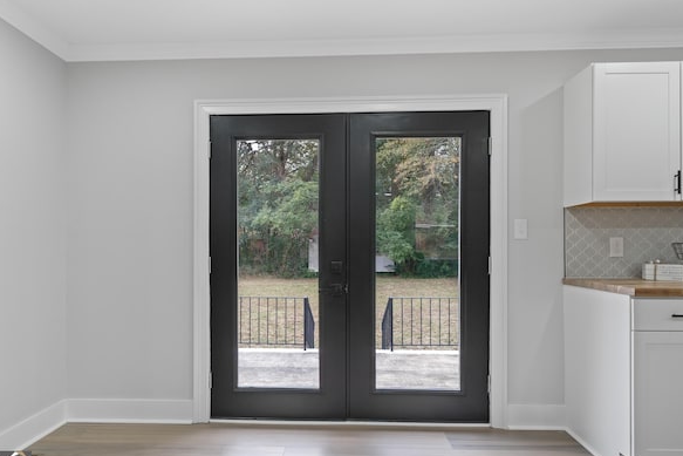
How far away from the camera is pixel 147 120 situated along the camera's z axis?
10.7 feet

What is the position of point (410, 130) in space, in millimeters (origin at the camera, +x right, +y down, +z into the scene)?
(438, -618, 3225)

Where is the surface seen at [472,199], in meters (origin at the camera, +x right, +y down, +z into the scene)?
(0.83, -0.18, 3.21)

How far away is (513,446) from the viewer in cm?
292

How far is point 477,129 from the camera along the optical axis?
322cm

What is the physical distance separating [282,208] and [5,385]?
1.82m

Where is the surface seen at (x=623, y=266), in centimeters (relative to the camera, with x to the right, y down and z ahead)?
(174, 24, 316)

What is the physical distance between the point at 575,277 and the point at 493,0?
5.60ft

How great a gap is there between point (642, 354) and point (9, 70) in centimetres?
360

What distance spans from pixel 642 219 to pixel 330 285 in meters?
1.97

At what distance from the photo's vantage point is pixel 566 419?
10.4ft

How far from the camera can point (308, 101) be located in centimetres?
323

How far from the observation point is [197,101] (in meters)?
3.25

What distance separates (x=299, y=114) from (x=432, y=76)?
0.88m

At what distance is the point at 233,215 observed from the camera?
3.27 meters

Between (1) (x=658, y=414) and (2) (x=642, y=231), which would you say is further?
(2) (x=642, y=231)

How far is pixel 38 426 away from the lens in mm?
2968

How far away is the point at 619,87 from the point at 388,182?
1.38 meters

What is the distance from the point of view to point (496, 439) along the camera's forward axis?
3.01 meters
